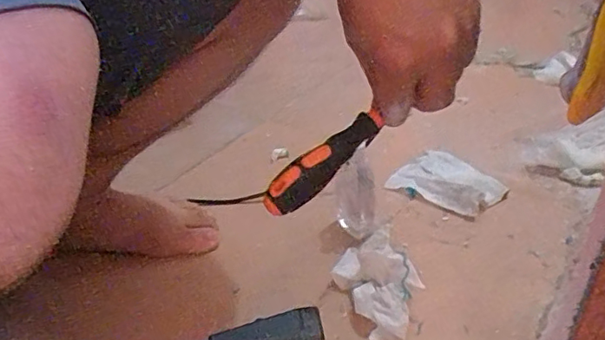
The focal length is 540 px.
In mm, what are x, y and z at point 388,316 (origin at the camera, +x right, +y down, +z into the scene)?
(80, 136, 494)

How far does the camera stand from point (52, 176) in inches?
7.98

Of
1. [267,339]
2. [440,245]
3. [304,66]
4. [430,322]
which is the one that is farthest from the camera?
[304,66]

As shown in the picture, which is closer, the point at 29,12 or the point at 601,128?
the point at 29,12

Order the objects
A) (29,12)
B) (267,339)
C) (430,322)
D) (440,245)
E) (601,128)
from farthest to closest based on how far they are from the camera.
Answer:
(601,128)
(440,245)
(430,322)
(267,339)
(29,12)

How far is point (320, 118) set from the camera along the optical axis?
2.952ft

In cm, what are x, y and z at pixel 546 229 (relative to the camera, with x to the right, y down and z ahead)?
(28.8, 7.0, 62.2)

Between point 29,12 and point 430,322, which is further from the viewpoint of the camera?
point 430,322

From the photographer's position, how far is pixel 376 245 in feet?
1.777

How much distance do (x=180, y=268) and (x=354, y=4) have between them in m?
0.378

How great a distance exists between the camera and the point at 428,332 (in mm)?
503

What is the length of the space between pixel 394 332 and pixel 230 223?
0.251 metres

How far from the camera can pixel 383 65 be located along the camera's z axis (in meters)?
0.306

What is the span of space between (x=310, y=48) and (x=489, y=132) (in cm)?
43.1

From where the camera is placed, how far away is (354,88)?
1.027 m

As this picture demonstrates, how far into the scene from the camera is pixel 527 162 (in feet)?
2.402

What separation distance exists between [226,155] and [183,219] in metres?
0.172

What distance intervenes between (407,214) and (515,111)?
0.357 m

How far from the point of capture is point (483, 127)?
828 millimetres

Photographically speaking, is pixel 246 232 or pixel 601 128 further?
pixel 601 128

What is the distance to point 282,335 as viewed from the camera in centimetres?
32.0

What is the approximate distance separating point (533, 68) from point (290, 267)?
69.3cm

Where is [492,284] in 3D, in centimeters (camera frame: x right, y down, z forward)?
(19.8, 12.0, 54.9)
